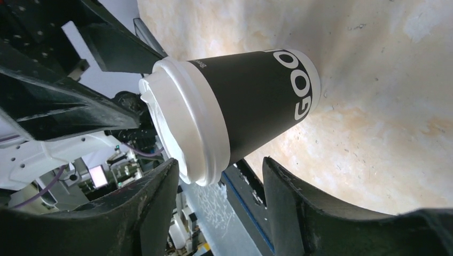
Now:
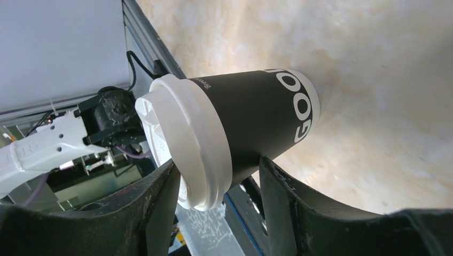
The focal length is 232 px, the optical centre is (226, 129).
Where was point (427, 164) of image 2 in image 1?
[328, 99]
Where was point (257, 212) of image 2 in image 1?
[248, 184]
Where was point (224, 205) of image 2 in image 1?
[225, 185]
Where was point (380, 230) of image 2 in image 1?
on the gripper
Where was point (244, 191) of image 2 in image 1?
[236, 167]
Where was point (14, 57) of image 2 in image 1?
hidden
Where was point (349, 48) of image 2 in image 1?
[271, 26]
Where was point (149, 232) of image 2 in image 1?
on the gripper
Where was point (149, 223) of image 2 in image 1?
on the gripper
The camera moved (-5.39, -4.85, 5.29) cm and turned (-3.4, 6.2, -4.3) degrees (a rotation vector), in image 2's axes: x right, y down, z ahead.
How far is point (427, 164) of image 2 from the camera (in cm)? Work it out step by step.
Same point in image 1: (328, 99)
Lens distortion: small
Without the rotation = (328, 99) rotated by (3.4, -6.2, 4.3) degrees = (302, 93)
Parallax in x = 302 - 427 = -125 px
Pixels from centre = 302 - 226 = 76 px
Depth = (focal length * move right - pixels from centre * move ahead) / parallax = (232 * (-5.39) - 76 * 5.29) / (-125) = (-1250.48 - 402.04) / (-125) = -1652.52 / (-125) = 13.2 cm
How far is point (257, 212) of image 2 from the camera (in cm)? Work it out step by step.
Same point in image 1: (248, 184)
Lens distortion: small
Without the rotation = (248, 184) rotated by (3.4, -6.2, 4.3) degrees = (219, 170)
Parallax in y = 170 - 212 = -42 px
Pixels from centre = 170 - 129 = 41 px
Depth = (focal length * move down - pixels from centre * move ahead) / parallax = (232 * (-4.85) - 41 * 5.29) / (-42) = (-1125.2 - 216.89) / (-42) = -1342.09 / (-42) = 32.0 cm
